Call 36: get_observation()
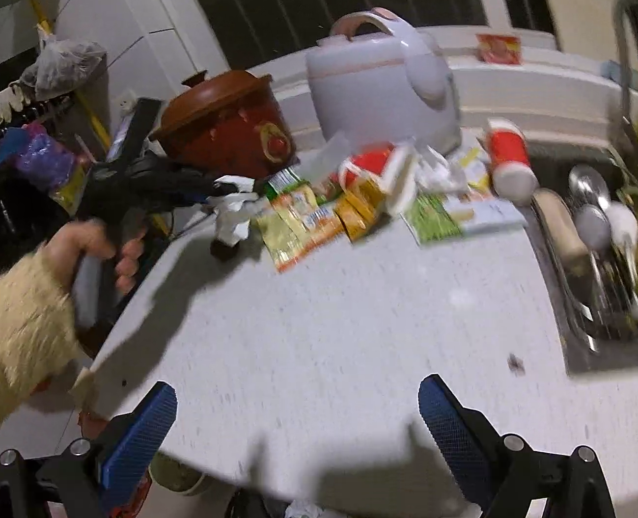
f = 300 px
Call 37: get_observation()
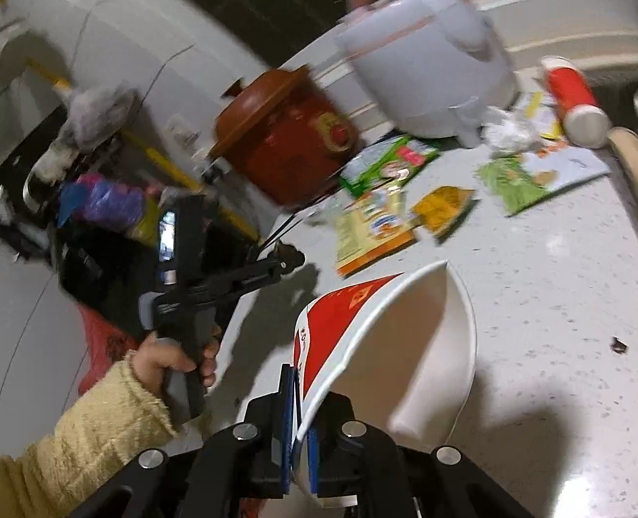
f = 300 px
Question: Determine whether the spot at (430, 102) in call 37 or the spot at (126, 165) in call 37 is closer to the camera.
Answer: Comparing how far the spot at (430, 102) in call 37 and the spot at (126, 165) in call 37 are from the camera, the nearer is the spot at (430, 102) in call 37.

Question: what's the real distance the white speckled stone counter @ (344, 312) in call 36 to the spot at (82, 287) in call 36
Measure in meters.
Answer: Straight-line distance, the white speckled stone counter @ (344, 312) in call 36 to the spot at (82, 287) in call 36: 0.229 m.

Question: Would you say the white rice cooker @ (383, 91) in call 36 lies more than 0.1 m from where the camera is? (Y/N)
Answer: Y.

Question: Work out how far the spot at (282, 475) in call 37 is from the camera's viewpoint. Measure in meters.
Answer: The camera is separated from the spot at (282, 475) in call 37 by 0.060 m.

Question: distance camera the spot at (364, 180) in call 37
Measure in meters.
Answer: Looking through the camera, the spot at (364, 180) in call 37 is about 0.389 m away.

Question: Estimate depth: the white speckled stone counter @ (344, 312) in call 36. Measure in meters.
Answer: The camera sees the white speckled stone counter @ (344, 312) in call 36 at a depth of 0.255 m.

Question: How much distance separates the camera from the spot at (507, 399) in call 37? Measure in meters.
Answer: The spot at (507, 399) in call 37 is at a depth of 0.148 m.

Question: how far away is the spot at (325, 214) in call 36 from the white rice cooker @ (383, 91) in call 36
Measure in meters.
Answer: Taking depth into account, the white rice cooker @ (383, 91) in call 36 and the spot at (325, 214) in call 36 are 0.164 m apart.

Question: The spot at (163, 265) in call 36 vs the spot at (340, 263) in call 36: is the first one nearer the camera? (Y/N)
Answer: N.

